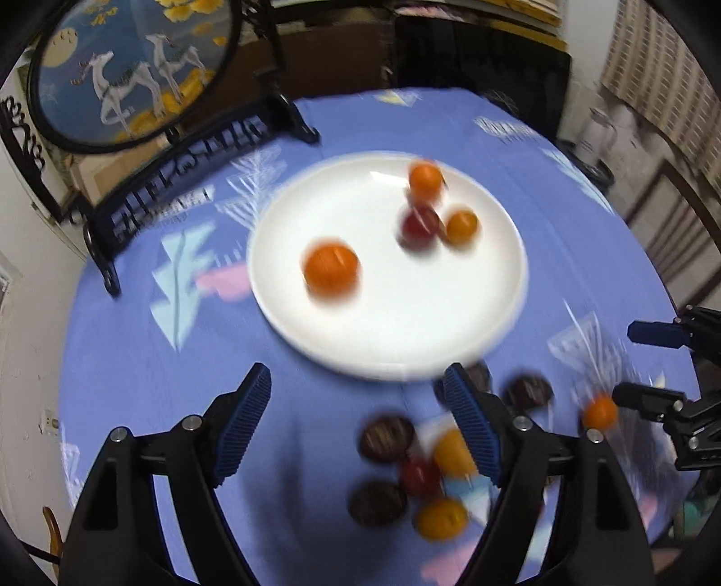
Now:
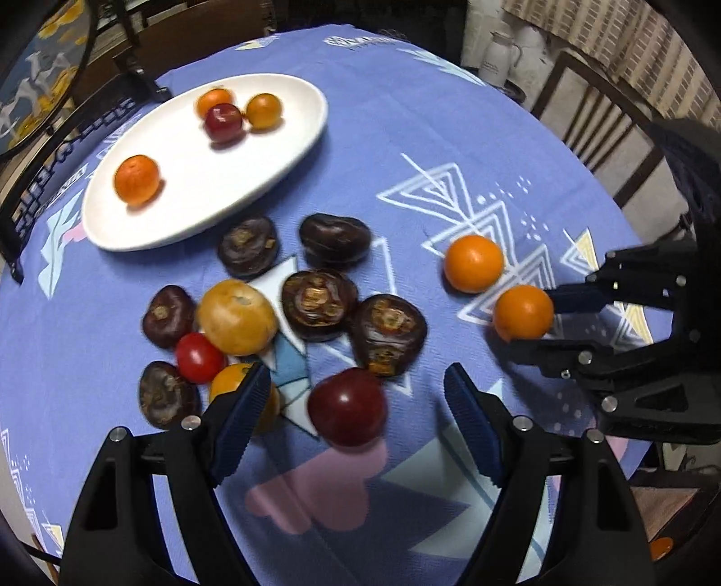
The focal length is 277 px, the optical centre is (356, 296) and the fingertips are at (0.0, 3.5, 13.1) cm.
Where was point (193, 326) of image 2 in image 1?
[414, 449]
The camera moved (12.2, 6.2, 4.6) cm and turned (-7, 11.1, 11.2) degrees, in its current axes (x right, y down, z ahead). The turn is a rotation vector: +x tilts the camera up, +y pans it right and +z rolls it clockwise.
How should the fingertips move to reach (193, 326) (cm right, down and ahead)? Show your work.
In image 1: (414, 449)
Lens distortion: too large to triangulate
Estimated depth: about 14.5 cm
Right of the camera: about -9.8 cm
Down from the camera: about 1.8 cm
Offset = (right, down, depth) - fingertips = (-9.8, 1.8, 14.5) - (0.0, 3.5, 13.1) = (-9.8, -1.7, 1.4) cm
Would the fingertips close on that exact spot? no
